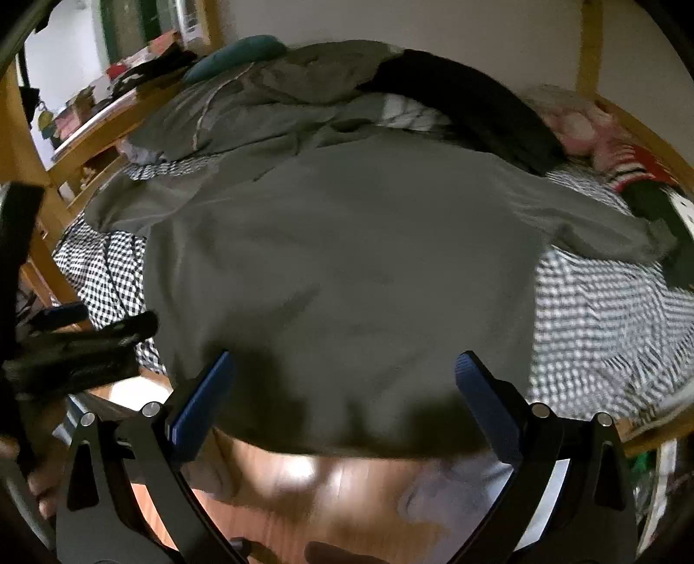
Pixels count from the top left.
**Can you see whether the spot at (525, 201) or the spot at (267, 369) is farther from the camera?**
The spot at (525, 201) is more distant.

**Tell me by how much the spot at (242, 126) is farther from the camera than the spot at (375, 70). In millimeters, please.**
Just about 83 millimeters.

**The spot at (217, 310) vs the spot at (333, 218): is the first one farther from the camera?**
no

